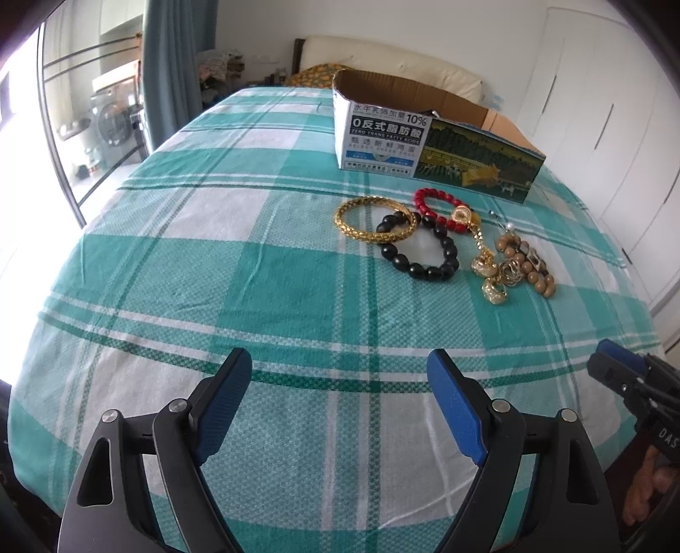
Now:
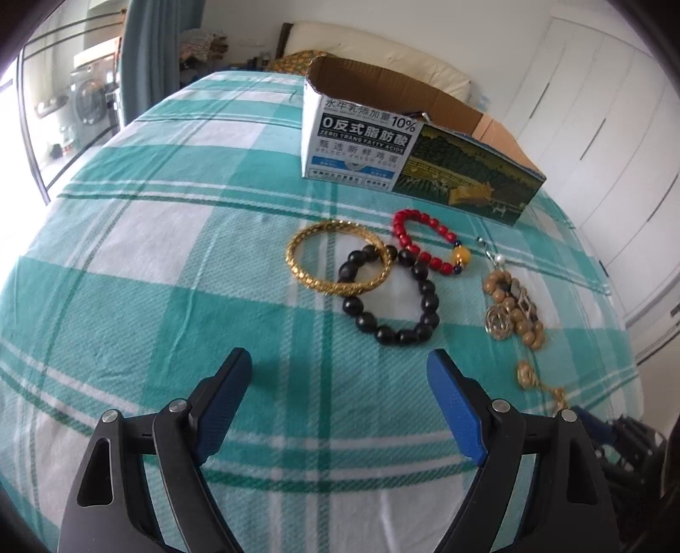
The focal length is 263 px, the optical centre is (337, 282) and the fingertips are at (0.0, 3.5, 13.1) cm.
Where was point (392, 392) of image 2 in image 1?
[425, 313]
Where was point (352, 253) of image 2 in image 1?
[386, 217]
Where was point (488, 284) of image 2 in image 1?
[499, 243]
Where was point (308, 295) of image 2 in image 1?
[354, 246]
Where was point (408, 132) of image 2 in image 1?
[421, 126]
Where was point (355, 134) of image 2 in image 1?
[379, 130]
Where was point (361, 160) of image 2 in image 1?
[386, 151]
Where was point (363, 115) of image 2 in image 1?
[384, 115]
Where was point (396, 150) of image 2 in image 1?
[413, 142]
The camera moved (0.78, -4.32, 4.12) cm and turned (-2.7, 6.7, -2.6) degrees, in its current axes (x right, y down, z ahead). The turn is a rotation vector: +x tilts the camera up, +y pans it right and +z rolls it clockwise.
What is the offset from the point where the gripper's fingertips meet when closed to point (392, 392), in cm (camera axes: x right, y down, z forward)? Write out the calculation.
In image 1: (425, 313)
Lens distortion: small
Corrected for the turn = (425, 313) rotated by (2.7, -6.7, 2.6) degrees = (390, 303)
Disparity in y = 303 - 392 = -89 px
Pixels from centre = 303 - 282 = 21 px
Depth = (focal length * move down - pixels from centre * move ahead) / disparity = (263 * (-4.32) - 21 * 4.12) / (-89) = (-1136.16 - 86.52) / (-89) = -1222.68 / (-89) = 13.7 cm
Right of the camera: about 3.1 cm
Down from the camera: about 6.2 cm
Offset = (right, down, depth) - fingertips = (3.1, 6.2, 13.7) - (0.0, 3.5, 13.1) = (3.1, 2.7, 0.6) cm
Would closing now pinch that exact spot? no
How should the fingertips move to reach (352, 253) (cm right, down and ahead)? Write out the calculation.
In image 1: (386, 217)
Lens distortion: small
Corrected for the turn = (386, 217) rotated by (2.7, -6.7, 2.6) degrees = (358, 206)
Disparity in y = 206 - 253 = -47 px
Pixels from centre = 206 - 282 = -76 px
Depth = (focal length * move down - pixels from centre * move ahead) / disparity = (263 * (-4.32) - (-76) * 4.12) / (-47) = (-1136.16 - (-313.12)) / (-47) = -823.04 / (-47) = 17.5 cm
Right of the camera = (x - centre x) * depth / focal length = (352 - 337) * 17.5 / 263 = 1.0 cm
Down from the camera = (y - centre y) * depth / focal length = (253 - 282) * 17.5 / 263 = -1.9 cm
Offset = (right, down, depth) - fingertips = (1.0, -1.9, 17.5) - (0.0, 3.5, 13.1) = (1.0, -5.4, 4.4) cm
Would closing now pinch that exact spot? no
